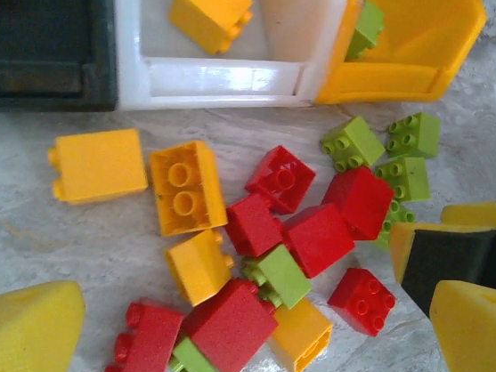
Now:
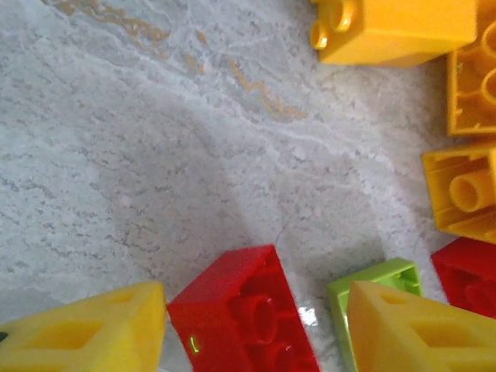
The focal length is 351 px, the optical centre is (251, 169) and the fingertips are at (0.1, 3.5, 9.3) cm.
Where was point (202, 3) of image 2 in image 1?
out of view
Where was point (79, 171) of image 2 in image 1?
out of view
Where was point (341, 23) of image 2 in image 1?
[55, 194]
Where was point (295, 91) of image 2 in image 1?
[55, 229]
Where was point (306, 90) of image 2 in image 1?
[64, 226]
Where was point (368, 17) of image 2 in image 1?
[66, 192]
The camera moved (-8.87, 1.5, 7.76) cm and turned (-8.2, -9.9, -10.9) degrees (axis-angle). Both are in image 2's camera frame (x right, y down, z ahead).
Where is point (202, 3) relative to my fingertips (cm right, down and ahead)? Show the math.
Same point in image 1: out of view, so can't triangulate
Depth ≈ 11.8 cm
Right of the camera = (x - centre x) * depth / focal length = (202 - 251) * 11.8 / 351 = -1.6 cm
Down from the camera = (y - centre y) * depth / focal length = (3 - 169) * 11.8 / 351 = -5.6 cm
From the fingertips = (right, down, depth) - fingertips = (-1.6, -5.6, 11.8) - (0.1, 3.5, 9.3) = (-1.7, -9.1, 2.5) cm
Would the fingertips close on that exact spot? no
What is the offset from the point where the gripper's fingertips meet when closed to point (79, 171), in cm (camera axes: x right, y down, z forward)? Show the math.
Same point in image 1: out of view, so can't triangulate
Depth ≈ 10.9 cm
Right of the camera = (x - centre x) * depth / focal length = (79 - 251) * 10.9 / 351 = -5.3 cm
Down from the camera = (y - centre y) * depth / focal length = (171 - 169) * 10.9 / 351 = 0.1 cm
From the fingertips = (right, down, depth) - fingertips = (-5.3, 0.1, 10.9) - (0.1, 3.5, 9.3) = (-5.4, -3.4, 1.6) cm
Would the fingertips close on that exact spot? no
